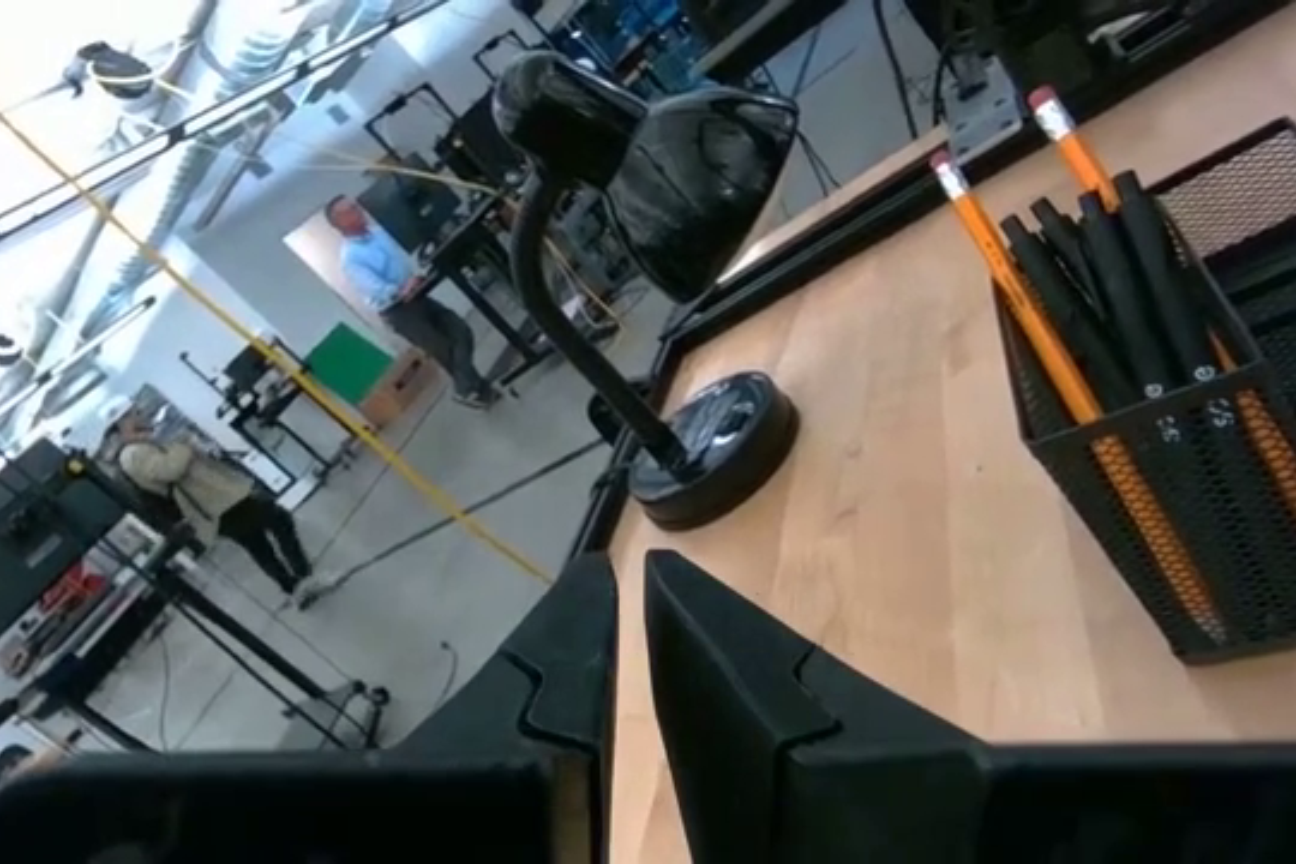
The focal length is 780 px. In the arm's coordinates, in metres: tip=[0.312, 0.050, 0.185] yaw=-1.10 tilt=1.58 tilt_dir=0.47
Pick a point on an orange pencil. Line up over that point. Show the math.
Orange pencil: pixel (1174, 562)
Where the gripper would land: below the image
Offset right in the image ≈ 0.093 m
Offset up in the image ≈ 0.094 m
Image right, in the arm's axes = (cos(yaw), sin(yaw)) = (cos(-1.10), sin(-1.10)) = (0.454, -0.891)
Image up, in the arm's axes = (-sin(yaw), cos(yaw)) = (0.891, 0.454)
Move = offset right × image right + offset up × image up = 0.093 × (0.454, -0.891) + 0.094 × (0.891, 0.454) = (0.126, -0.040) m
Goal = tip + move = (0.312, 0.050) + (0.126, -0.040) = (0.438, 0.010) m
Length of the move = √(0.126² + (-0.040)²) = 0.132 m
Already lined up (within 0.02 m)? 0.132 ≥ 0.02, so no
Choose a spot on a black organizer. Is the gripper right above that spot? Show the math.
Black organizer: pixel (1191, 502)
Where the gripper would land: below the image
Offset right in the image ≈ 0.104 m
Offset up in the image ≈ 0.091 m
Image right, in the arm's axes = (cos(yaw), sin(yaw)) = (cos(-1.10), sin(-1.10)) = (0.454, -0.891)
Image up, in the arm's axes = (-sin(yaw), cos(yaw)) = (0.891, 0.454)
Move = offset right × image right + offset up × image up = 0.104 × (0.454, -0.891) + 0.091 × (0.891, 0.454) = (0.128, -0.051) m
Goal = tip + move = (0.312, 0.050) + (0.128, -0.051) = (0.440, -0.001) m
Length of the move = √(0.128² + (-0.051)²) = 0.138 m
Lined up (within 0.02 m)? 0.138 ≥ 0.02, so no
